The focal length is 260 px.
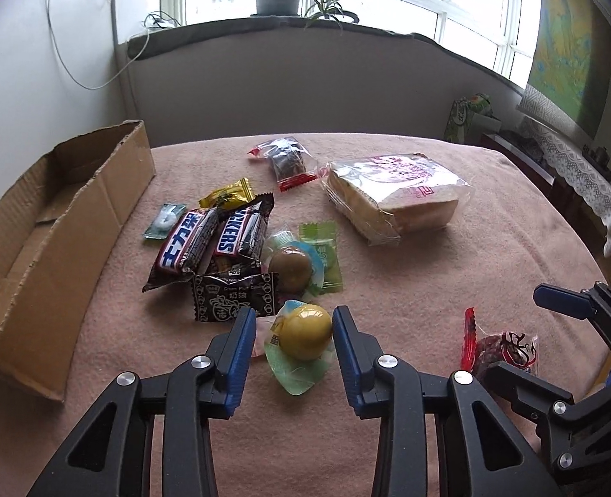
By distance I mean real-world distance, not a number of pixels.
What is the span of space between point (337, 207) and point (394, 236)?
0.058 metres

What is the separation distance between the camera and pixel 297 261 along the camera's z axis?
15.1 cm

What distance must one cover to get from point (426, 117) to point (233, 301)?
3.098 ft

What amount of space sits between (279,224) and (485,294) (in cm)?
17.2

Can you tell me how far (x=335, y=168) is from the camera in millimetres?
206

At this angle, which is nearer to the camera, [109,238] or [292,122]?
[109,238]

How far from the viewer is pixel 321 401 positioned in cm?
11.2

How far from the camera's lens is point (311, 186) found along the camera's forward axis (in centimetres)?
23.7

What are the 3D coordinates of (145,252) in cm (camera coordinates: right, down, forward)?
(-12.0, 0.4, 16.7)

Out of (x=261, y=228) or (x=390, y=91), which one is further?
(x=390, y=91)

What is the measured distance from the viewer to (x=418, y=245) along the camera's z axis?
0.635 ft

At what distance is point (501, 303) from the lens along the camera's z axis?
15.5 centimetres

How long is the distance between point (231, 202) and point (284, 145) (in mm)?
85

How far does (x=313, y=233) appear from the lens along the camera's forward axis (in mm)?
172

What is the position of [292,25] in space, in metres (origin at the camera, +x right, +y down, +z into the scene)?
(-0.026, -0.584, 0.486)

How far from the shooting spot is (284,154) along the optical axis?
0.747 ft

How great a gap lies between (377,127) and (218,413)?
883mm

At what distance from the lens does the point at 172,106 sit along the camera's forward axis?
1.889 feet

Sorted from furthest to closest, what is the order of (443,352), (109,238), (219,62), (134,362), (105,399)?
1. (219,62)
2. (109,238)
3. (443,352)
4. (134,362)
5. (105,399)

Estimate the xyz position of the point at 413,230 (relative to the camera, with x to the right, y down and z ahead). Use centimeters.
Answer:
(8.8, -1.4, 19.6)

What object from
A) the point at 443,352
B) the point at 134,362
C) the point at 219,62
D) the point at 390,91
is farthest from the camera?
the point at 390,91

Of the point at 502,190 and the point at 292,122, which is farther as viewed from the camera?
the point at 292,122

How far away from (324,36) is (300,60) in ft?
0.335
